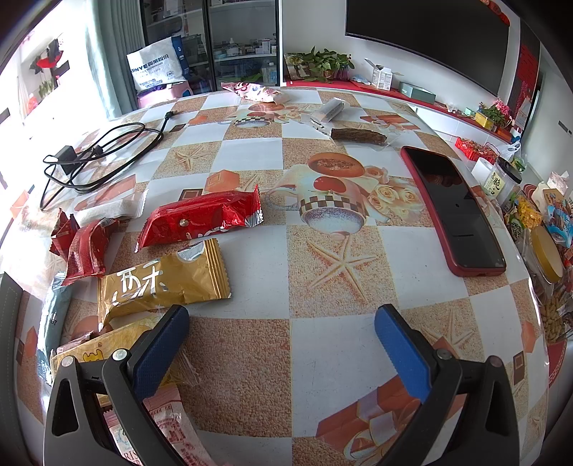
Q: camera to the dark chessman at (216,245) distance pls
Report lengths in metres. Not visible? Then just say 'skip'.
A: skip
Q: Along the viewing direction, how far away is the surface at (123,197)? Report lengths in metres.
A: ~0.173 m
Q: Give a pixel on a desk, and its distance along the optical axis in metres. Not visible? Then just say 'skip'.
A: (322,358), 0.101 m
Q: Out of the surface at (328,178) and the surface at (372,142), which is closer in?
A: the surface at (328,178)
